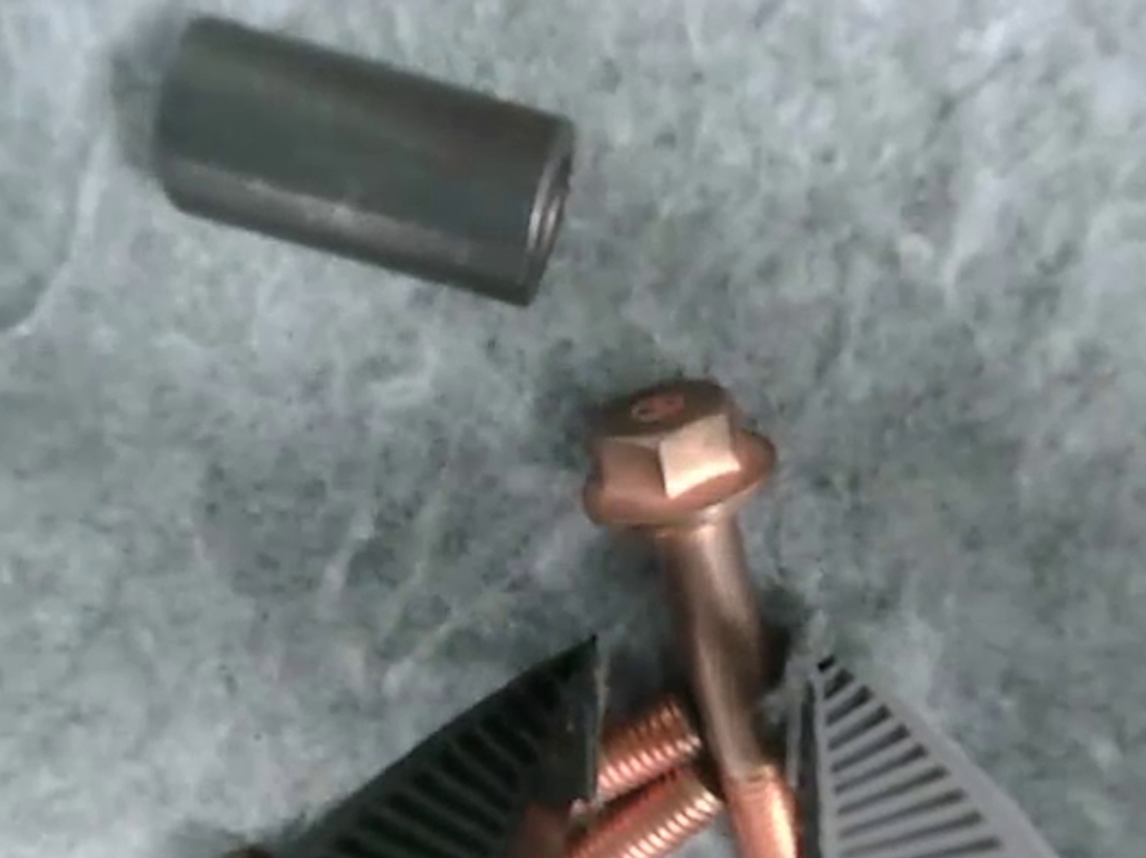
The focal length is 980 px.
How far are the loose sleeve located at x=364, y=157 and the copper bolt located at x=687, y=467 from each other, in centimetres? No need to be exact.
4 centimetres.

Please tell me the depth of the copper bolt as seen from the camera. Give it in centimetres. No need to be exact.
9 centimetres.

